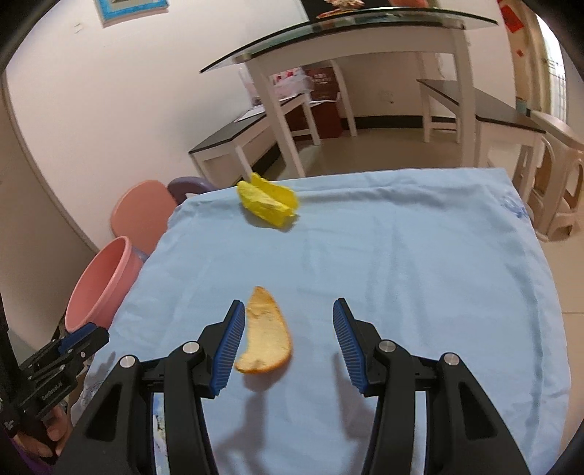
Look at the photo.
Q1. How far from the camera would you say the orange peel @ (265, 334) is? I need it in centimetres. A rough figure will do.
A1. 16

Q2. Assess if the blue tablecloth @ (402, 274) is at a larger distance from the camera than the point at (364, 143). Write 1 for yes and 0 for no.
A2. 0

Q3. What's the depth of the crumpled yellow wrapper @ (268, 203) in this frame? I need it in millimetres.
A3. 255

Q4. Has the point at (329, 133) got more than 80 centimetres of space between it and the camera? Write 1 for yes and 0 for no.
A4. 1

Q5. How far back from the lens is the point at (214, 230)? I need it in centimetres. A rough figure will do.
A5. 31

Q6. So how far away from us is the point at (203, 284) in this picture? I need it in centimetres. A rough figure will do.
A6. 24

